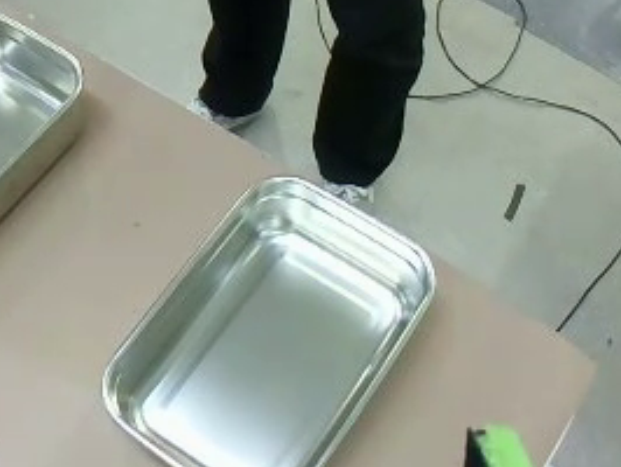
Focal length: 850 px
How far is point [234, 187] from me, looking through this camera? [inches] roughly 22.4 inches
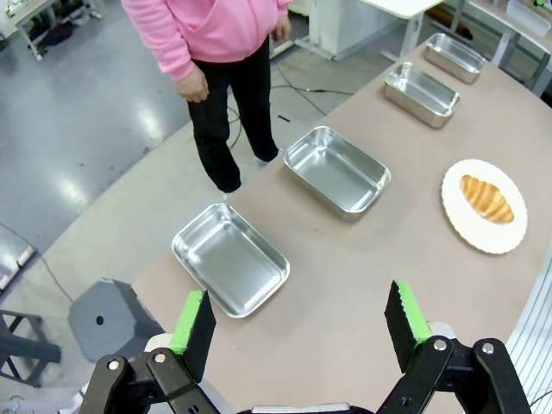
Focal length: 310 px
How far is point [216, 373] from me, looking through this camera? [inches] roughly 18.1 inches
